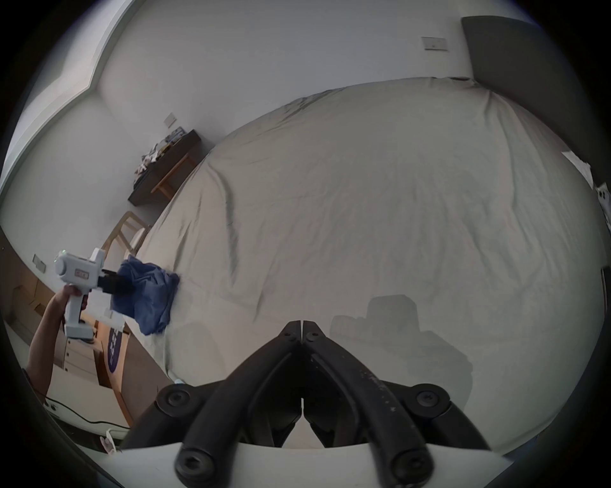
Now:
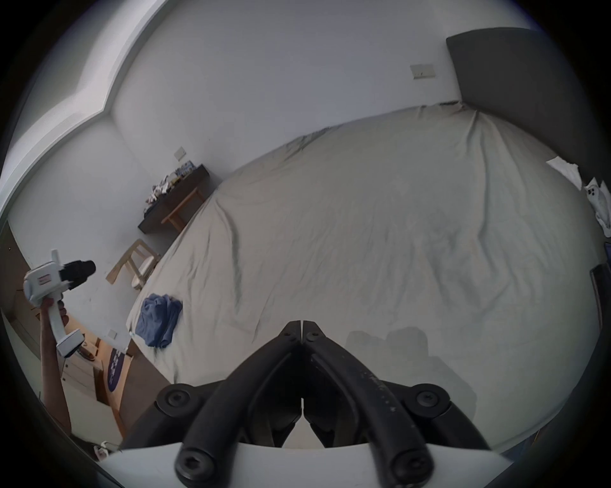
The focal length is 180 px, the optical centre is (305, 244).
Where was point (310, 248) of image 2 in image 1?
[322, 205]
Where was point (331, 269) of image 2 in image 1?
[350, 228]
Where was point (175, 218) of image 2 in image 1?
[165, 186]
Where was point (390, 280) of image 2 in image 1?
[424, 243]
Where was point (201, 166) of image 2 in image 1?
[193, 131]
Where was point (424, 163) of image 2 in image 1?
[443, 127]
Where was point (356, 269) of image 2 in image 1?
[382, 229]
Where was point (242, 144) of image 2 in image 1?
[236, 106]
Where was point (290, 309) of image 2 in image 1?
[301, 277]
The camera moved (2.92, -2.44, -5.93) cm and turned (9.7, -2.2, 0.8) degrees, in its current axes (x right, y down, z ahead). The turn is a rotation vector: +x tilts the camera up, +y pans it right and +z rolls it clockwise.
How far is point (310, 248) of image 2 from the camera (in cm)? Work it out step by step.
Match in image 1: (322, 205)
Lens distortion: small
Without the rotation = (322, 205) rotated by (-9.7, 2.2, -0.8) degrees = (328, 236)
Shift in x = 328 - 310 = 18 px
Pixels from centre = 328 - 305 = 23 px
Depth = (focal length * move right - pixels from centre * move ahead) / shift = (180 * 2.92 - 23 * (-5.93)) / 18 = (525.6 - (-136.39)) / 18 = 661.99 / 18 = 36.8 cm
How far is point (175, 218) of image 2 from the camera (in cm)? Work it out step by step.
Match in image 1: (165, 186)
Lens distortion: too large to triangulate
Estimated depth ≈ 121.7 cm
